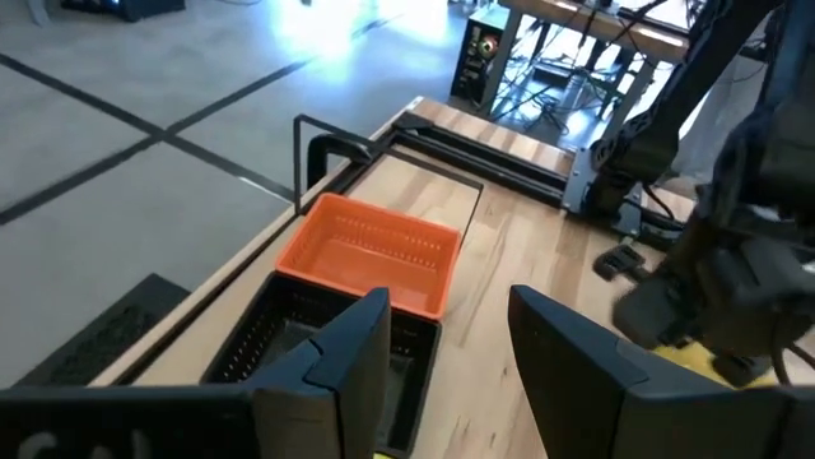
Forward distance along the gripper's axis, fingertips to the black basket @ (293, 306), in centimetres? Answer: 23 centimetres
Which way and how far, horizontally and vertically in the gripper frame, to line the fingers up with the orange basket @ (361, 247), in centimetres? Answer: left: 7 centimetres, down: 12 centimetres
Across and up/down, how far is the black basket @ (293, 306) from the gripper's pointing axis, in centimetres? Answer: left: 12 centimetres, down: 14 centimetres
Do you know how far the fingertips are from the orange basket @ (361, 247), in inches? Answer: 14 inches
